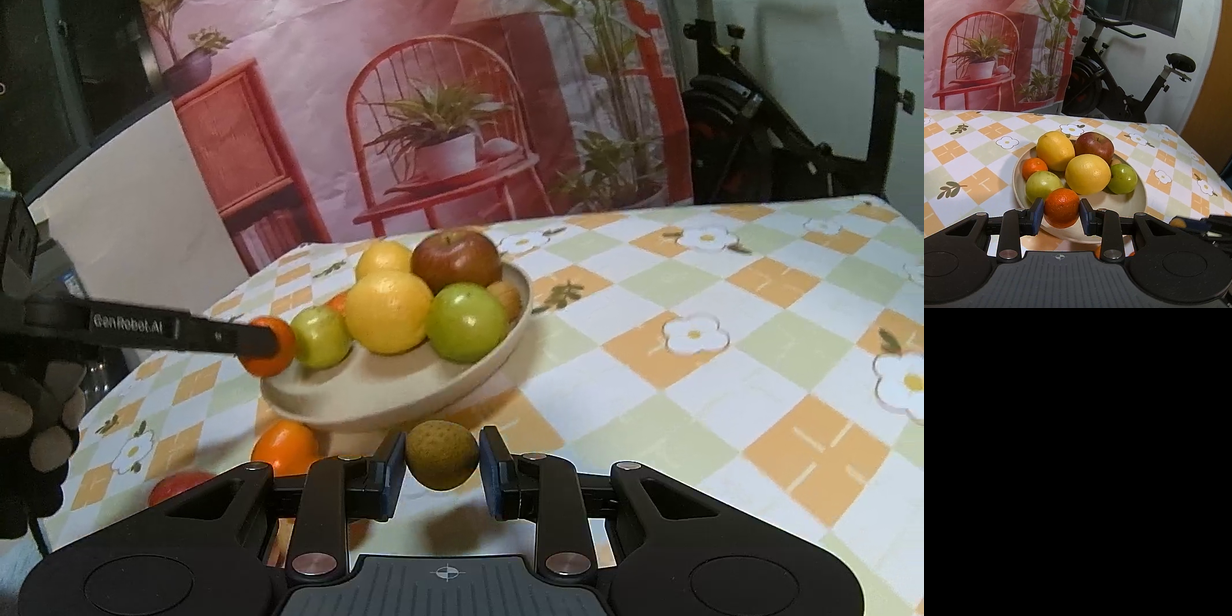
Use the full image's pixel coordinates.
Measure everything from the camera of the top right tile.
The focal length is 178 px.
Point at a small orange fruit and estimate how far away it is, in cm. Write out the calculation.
Pixel: (1062, 208)
Opposite edges: (1060, 229), (1062, 187)
Size in the image = √((1062 − 1060)² + (229 − 187)²) = 42 px
Physical size ≈ 3.7 cm
Distance = focal length × physical size ÷ size in the image = 178 × 3.7 ÷ 42 = 15.7 cm
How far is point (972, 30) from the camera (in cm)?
52.4
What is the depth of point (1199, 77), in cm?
91.8
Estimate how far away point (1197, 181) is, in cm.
33.0
